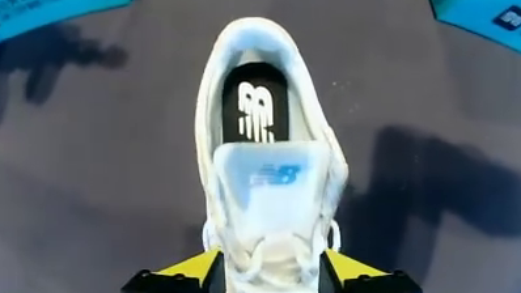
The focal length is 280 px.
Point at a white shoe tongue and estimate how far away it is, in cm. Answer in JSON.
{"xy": [271, 182], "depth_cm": 15.2}
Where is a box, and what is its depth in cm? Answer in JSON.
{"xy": [488, 1], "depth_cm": 23.4}
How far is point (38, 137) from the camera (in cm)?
25.1
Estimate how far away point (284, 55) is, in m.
0.180
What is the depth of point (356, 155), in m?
0.274
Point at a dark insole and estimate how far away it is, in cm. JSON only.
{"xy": [257, 106], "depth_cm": 23.3}
